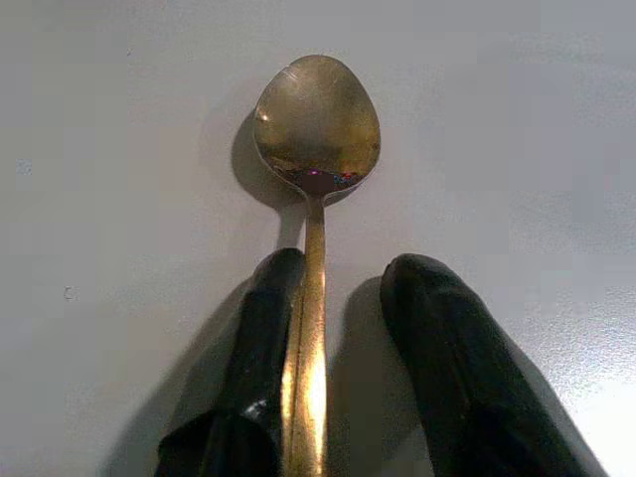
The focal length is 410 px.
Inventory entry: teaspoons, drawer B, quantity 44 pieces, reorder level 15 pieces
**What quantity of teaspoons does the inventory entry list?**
44 pieces

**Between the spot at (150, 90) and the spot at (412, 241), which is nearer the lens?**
The spot at (412, 241)

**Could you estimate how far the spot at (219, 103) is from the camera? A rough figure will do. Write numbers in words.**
Fourteen centimetres

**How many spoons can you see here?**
Just one

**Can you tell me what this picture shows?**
A gold-coloured spoon lies on a plain pale grey surface, with two black gripper fingers on either side of its handle.

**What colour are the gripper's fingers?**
The gripper's fingers are black.

